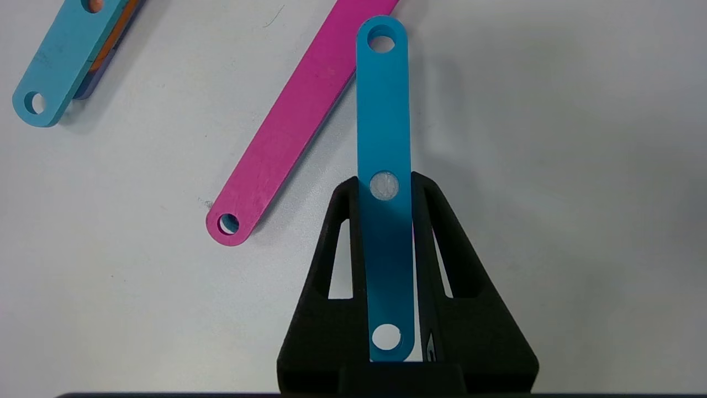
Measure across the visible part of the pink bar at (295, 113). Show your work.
Actual size: about 2.0 cm
Edges: (275, 101), (319, 128)
Size in the image = sqrt((319 - 275)^2 + (128 - 101)^2) = 52 px
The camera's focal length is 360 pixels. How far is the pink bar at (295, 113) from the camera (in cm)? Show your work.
Distance = focal length * actual size / size in the image = 360 * 2.0 / 52 = 13.8 cm
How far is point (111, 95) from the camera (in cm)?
16.0
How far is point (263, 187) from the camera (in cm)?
14.9
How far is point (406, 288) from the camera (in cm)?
12.8
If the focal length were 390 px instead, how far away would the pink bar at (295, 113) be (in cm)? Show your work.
Distance = focal length * actual size / size in the image = 390 * 2.0 / 52 = 15.0 cm
